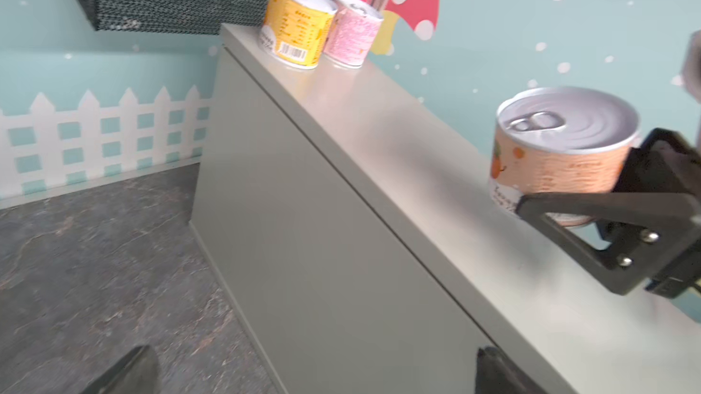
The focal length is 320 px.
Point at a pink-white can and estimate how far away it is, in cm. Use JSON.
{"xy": [359, 19], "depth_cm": 38.7}
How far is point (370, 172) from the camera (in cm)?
26.2
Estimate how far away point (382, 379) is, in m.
0.30
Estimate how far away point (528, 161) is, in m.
0.20
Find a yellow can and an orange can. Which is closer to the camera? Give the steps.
Yellow can: at (299, 11), depth ≈ 32.1 cm
Orange can: at (565, 133), depth ≈ 19.9 cm
Compare the depths: 19.9 < 32.1
Answer: orange can
